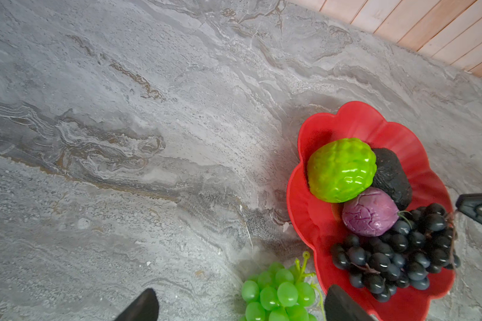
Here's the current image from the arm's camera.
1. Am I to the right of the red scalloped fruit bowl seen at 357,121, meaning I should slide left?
no
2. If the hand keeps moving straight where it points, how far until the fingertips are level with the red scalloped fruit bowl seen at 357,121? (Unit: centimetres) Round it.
22 centimetres
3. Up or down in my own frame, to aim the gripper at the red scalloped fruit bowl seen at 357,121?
up
